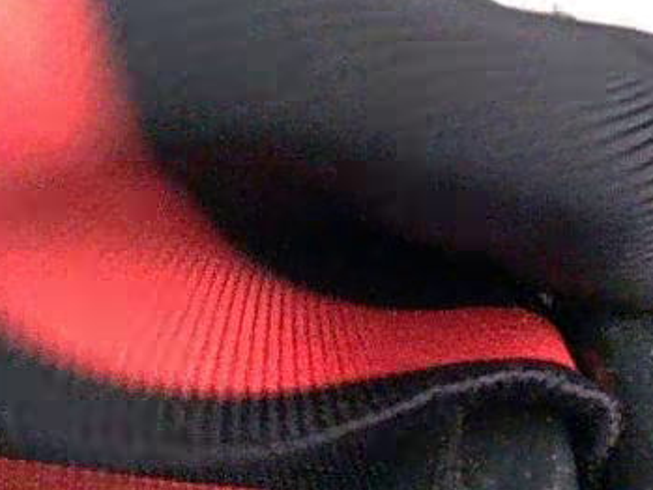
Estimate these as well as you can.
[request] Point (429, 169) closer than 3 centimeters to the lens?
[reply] no
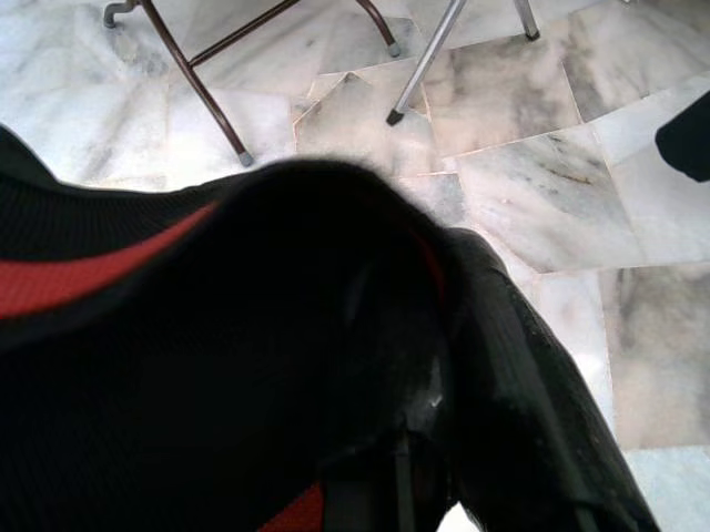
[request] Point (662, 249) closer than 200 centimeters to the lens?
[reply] yes
